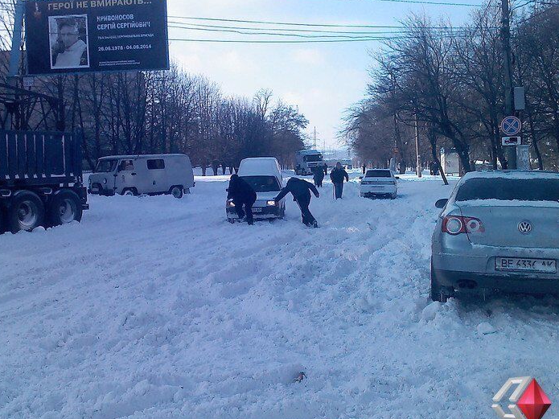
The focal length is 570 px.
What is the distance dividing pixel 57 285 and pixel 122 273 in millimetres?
1126

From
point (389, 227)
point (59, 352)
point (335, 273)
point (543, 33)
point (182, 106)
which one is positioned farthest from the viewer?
point (182, 106)

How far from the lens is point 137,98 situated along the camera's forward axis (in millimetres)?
46177

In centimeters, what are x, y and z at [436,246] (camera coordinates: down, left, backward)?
(42, -177, -656)

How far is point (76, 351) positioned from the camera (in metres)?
5.47

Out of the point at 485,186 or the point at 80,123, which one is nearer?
the point at 485,186

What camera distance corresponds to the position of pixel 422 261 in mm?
9873

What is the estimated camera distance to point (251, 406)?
167 inches

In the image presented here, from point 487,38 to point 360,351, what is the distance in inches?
1208

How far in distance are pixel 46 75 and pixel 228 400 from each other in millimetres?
19876

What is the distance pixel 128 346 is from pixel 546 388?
12.2 ft

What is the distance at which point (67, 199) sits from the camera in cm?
1665

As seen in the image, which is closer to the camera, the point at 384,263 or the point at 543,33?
the point at 384,263

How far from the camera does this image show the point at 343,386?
4618 millimetres

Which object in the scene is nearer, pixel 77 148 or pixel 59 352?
pixel 59 352

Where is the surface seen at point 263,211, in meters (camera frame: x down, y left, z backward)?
(0.07, 0.48, -16.94)

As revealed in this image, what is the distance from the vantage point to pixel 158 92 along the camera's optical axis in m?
49.0

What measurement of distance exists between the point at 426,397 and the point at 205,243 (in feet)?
28.7

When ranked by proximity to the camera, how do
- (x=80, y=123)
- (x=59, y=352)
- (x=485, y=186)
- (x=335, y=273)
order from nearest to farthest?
(x=59, y=352) < (x=485, y=186) < (x=335, y=273) < (x=80, y=123)

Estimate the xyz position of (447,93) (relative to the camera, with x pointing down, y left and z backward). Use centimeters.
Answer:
(-688, -996, -3424)

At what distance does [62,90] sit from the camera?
35423mm

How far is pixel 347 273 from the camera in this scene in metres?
9.10

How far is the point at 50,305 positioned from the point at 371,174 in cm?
2494
